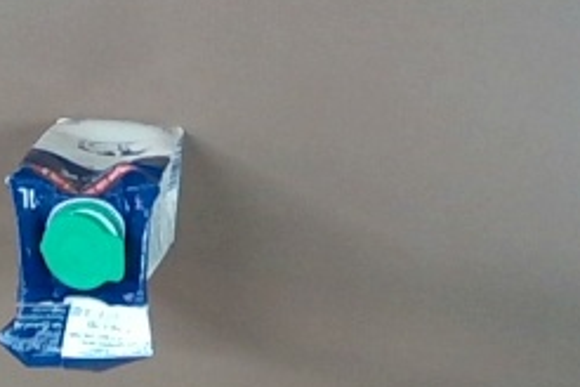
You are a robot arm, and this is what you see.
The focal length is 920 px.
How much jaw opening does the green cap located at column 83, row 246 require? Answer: Close to 1.2 in.
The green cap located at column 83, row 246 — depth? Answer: The green cap located at column 83, row 246 sits about 13.2 in away.
